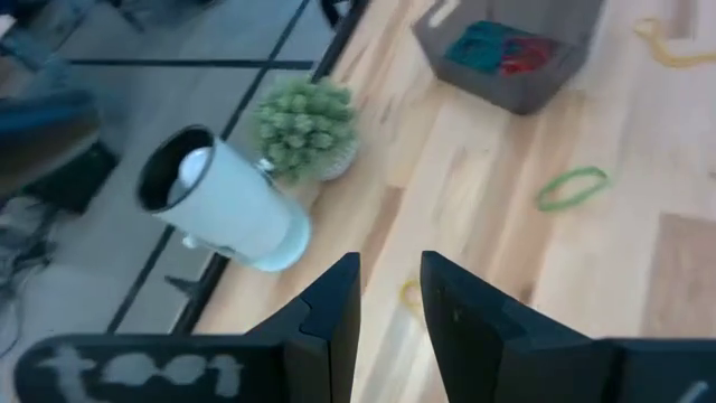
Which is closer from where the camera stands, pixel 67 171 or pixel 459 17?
pixel 459 17

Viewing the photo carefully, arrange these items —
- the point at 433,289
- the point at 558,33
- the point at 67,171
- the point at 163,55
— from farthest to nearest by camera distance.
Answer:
the point at 163,55
the point at 67,171
the point at 558,33
the point at 433,289

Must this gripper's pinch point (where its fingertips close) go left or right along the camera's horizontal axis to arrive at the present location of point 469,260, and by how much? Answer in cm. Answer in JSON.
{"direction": "right", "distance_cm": 11.0}

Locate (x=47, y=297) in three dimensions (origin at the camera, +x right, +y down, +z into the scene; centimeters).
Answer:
(-191.9, 56.1, 219.9)

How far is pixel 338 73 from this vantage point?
0.631m

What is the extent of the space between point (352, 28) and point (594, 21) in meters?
0.404

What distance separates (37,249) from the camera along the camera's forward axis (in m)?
2.476

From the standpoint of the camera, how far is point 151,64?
2.943 metres

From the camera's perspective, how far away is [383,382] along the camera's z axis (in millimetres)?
381

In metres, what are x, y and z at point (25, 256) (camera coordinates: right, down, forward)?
(-2.313, 0.353, 2.474)

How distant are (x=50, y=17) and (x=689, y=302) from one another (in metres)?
5.726

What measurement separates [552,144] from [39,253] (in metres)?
3.175

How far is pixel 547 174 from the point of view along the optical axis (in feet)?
1.338

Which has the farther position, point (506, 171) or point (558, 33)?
point (558, 33)

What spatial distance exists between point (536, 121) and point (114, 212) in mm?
2562

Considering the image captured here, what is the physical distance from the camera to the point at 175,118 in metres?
2.415

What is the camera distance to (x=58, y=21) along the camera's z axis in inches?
160.66

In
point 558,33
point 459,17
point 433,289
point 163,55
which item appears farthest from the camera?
point 163,55

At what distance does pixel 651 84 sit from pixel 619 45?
72mm

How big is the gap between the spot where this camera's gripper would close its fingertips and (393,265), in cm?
32.9

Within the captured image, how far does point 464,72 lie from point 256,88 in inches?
75.12

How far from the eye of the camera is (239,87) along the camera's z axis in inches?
87.87

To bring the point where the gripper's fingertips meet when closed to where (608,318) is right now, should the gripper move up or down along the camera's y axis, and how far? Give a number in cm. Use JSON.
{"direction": "down", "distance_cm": 8.3}

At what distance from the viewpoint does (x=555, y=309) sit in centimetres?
34.6

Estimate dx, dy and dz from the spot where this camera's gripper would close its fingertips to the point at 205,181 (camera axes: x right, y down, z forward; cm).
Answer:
(-15.7, -4.2, 23.4)

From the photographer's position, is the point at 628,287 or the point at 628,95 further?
the point at 628,95

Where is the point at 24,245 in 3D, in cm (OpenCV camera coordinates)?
(-232.9, 27.6, 248.3)
